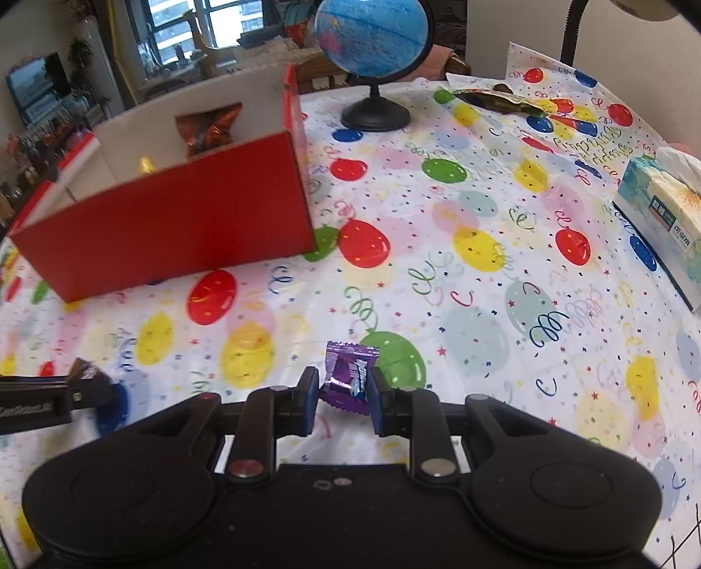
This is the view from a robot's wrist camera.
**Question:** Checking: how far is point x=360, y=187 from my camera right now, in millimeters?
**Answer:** roughly 308 millimeters

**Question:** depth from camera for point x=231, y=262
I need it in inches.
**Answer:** roughly 10.1 inches

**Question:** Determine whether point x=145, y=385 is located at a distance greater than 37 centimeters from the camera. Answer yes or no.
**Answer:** no

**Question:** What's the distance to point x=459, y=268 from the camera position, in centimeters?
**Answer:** roughly 23.8 centimeters

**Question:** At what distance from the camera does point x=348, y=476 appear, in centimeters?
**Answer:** roughly 5.5 centimeters

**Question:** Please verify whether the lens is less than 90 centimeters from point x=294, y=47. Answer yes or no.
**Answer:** no

